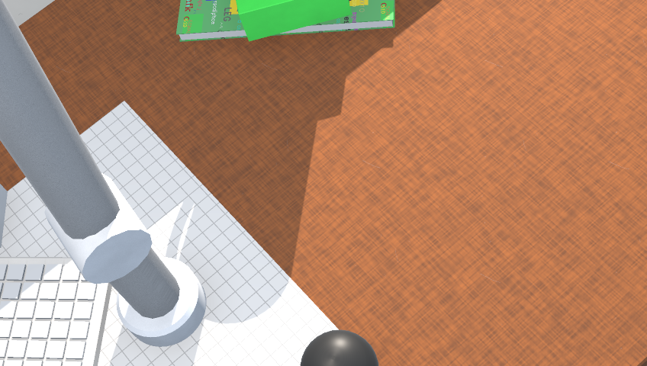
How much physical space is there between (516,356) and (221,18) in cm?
47.3

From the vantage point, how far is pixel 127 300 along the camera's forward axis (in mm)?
835

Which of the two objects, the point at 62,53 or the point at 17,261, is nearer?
the point at 17,261

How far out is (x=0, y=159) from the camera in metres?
1.023

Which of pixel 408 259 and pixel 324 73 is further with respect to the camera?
pixel 324 73

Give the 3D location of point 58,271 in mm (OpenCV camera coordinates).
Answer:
(-252, 84, 928)

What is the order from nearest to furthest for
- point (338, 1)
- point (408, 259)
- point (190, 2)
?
point (408, 259), point (338, 1), point (190, 2)

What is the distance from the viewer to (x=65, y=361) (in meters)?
0.883

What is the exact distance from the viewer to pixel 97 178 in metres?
0.688

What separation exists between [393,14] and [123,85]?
29.6 cm

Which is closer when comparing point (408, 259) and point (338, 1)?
point (408, 259)

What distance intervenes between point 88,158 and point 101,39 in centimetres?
43.9

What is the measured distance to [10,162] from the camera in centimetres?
101.9

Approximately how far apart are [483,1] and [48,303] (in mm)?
531

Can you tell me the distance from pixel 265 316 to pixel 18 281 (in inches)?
9.58

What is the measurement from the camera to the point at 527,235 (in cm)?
88.8

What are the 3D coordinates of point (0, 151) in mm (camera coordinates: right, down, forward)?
(-340, -33, 1028)

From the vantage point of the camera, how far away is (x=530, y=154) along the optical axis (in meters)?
0.925

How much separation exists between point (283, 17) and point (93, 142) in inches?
9.25

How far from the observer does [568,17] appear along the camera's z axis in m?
0.991

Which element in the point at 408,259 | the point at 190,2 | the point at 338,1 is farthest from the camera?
the point at 190,2

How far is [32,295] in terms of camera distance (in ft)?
3.018

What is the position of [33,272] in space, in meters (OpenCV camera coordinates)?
(-0.277, 0.086, 0.931)
